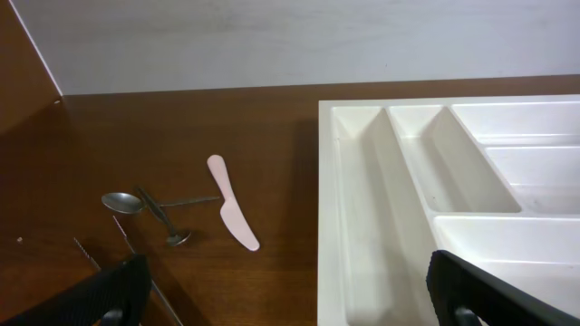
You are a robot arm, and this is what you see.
In camera coordinates, the spot at pixel (495,167) has a depth of 29.2 centimetres.
When the spot at pixel (50,100) and the spot at pixel (268,158) are compared by camera distance, the farther is the spot at pixel (50,100).
Of the two, the spot at pixel (159,188) and the spot at pixel (304,28), the farther is the spot at pixel (304,28).
